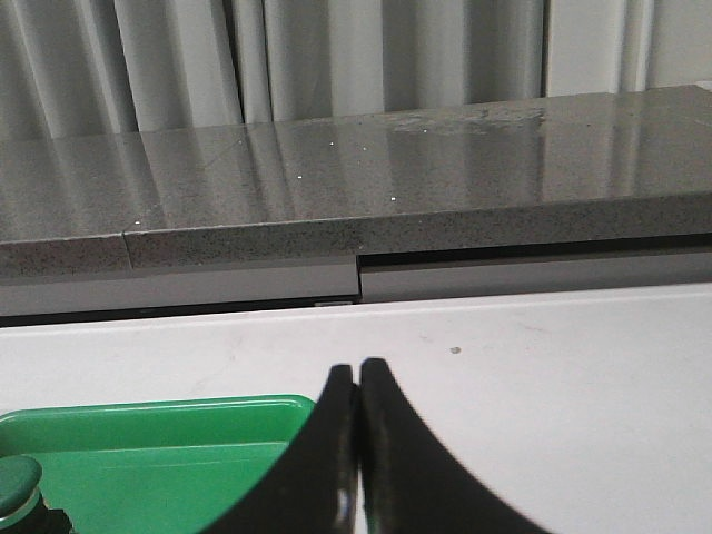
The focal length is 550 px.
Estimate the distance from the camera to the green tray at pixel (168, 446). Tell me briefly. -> Somewhere near 40 cm.
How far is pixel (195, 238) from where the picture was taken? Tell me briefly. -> Looks like 54 cm.
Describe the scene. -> A dark gripper reaches in from the bottom over a white surface, next to a green tray and a dark object with a green top. Behind them is a speckled, polished stone-like surface, with pale vertical folds like a curtain at the back.
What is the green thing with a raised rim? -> It looks like a shallow green tray.
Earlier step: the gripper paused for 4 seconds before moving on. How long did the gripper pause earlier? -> The gripper paused for 4 seconds.
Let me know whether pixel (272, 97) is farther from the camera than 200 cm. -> no
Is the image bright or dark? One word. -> Bright
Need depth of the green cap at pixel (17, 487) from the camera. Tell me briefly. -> That's 27 cm.
